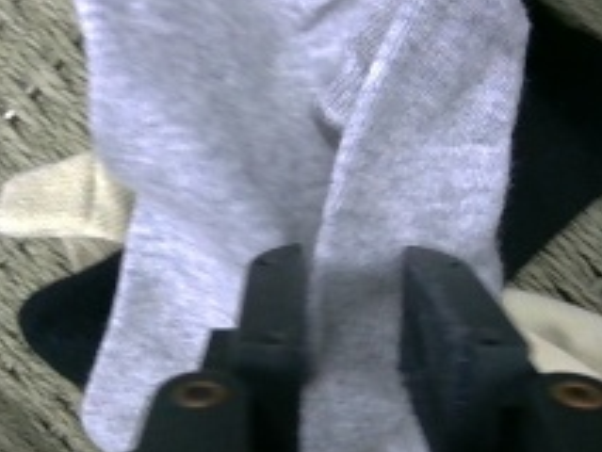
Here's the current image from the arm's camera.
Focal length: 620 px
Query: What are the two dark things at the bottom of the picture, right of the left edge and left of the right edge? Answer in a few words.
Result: Your gripper's fingers
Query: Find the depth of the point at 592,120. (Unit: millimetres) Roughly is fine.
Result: 153 millimetres
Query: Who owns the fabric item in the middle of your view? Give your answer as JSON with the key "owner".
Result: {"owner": "can't tell from the photo"}
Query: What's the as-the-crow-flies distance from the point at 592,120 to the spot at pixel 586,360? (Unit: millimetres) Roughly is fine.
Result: 60 millimetres
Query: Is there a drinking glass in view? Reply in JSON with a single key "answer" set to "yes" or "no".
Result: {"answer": "no"}
